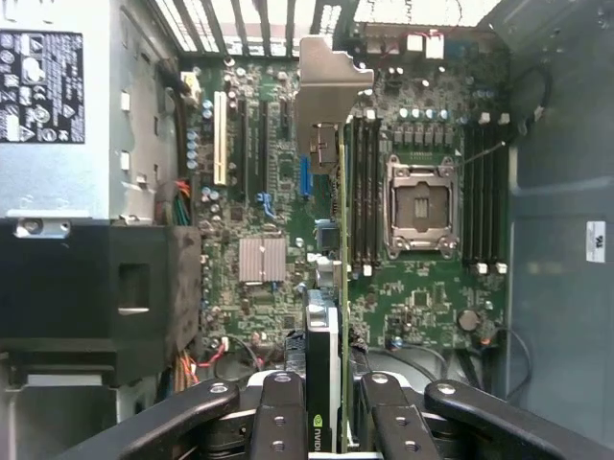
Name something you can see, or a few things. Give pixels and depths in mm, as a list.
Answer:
- motherboard [422, 288]: 381 mm

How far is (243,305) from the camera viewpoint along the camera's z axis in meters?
0.368

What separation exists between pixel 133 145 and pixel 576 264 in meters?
0.345

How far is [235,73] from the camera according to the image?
0.365 meters

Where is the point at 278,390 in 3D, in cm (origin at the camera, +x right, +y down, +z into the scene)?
(-0.7, 4.1, 10.0)

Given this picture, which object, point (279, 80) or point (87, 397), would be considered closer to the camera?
point (87, 397)

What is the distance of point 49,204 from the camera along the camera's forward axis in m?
0.217

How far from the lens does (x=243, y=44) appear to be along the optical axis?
1.114ft

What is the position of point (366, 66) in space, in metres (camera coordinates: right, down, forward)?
(0.060, -0.165, 0.369)

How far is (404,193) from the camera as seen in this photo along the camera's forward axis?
375mm

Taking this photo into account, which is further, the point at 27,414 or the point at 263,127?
the point at 263,127

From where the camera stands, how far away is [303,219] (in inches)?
14.65

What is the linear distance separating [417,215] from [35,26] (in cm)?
32.7

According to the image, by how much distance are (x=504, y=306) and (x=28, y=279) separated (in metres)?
0.405

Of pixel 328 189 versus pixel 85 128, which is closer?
pixel 85 128

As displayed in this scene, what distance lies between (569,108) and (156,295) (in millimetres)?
351

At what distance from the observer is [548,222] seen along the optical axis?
0.328 metres

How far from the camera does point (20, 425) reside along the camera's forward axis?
239 mm
